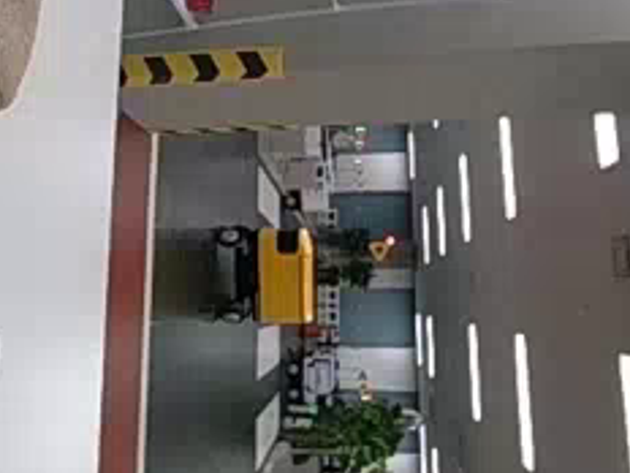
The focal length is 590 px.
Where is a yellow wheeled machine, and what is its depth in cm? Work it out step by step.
Location: (264, 259)
Edges: (263, 229), (263, 322)
Size in the image = 322 - 229 = 93 px
Physical size ≈ 70.0 cm
Distance = focal length × physical size / size in the image = 590 × 70.0 / 93 = 444.1 cm
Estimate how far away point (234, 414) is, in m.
5.070
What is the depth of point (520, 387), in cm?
583.8
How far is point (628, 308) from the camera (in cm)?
356.0
